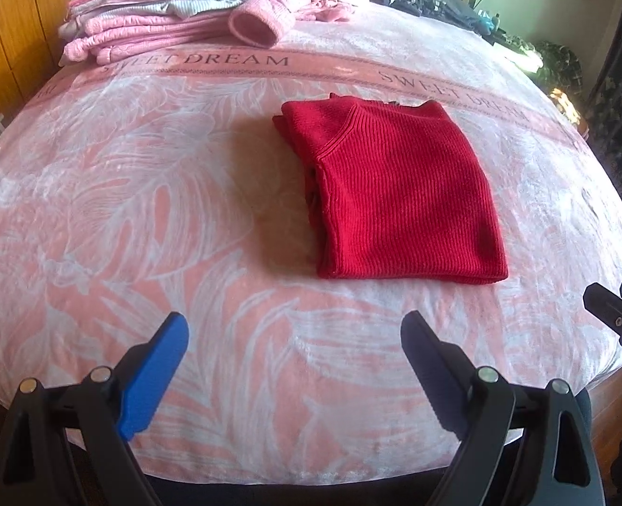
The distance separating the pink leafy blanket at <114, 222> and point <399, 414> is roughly 318 millimeters.
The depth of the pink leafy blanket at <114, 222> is 246 millimeters.
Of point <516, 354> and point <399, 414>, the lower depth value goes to point <399, 414>.
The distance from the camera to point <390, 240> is 259 millimeters.
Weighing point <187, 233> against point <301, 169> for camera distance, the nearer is point <187, 233>.
